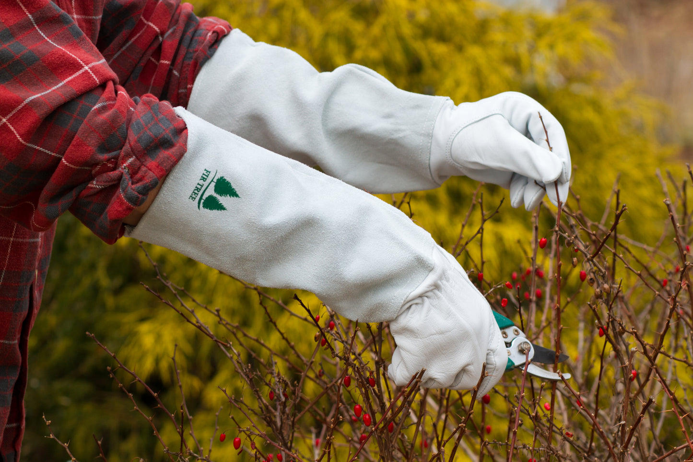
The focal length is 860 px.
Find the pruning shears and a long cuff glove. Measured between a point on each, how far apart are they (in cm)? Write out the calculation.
Pruning shears: pixel (521, 351), depth ≈ 80.6 cm
Long cuff glove: pixel (376, 124), depth ≈ 91.5 cm
Difference in the image plane ≈ 26.1 cm
Depth difference = 91.5 − 80.6 = 10.9 cm
Straight-line distance = √(difference in the image plane² + depth difference²) = √(26.1² + 10.9²) = 28.3 cm
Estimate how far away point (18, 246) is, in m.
0.821
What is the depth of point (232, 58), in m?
0.939
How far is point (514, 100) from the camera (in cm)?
89.8
